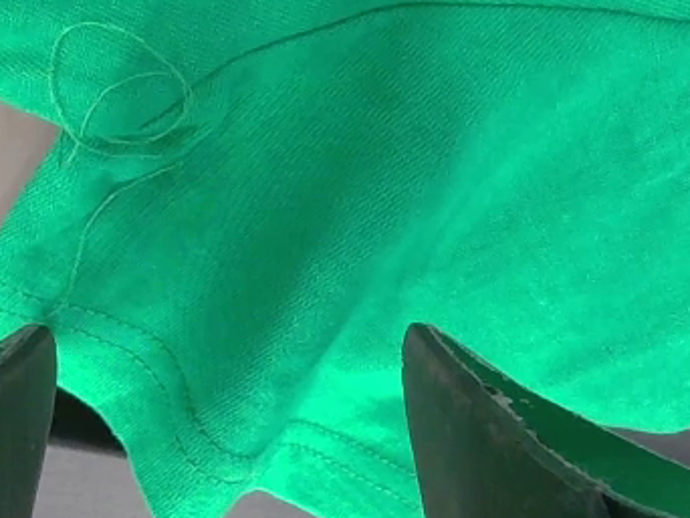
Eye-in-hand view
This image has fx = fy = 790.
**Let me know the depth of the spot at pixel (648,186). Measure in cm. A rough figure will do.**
15 cm

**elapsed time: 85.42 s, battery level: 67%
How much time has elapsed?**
The elapsed time is 85.42 s.

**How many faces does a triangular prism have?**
Five faces

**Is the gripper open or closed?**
Open

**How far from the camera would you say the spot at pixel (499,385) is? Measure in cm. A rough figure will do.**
11 cm

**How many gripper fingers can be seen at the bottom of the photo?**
Two

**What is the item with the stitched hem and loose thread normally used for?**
Wearing as clothing

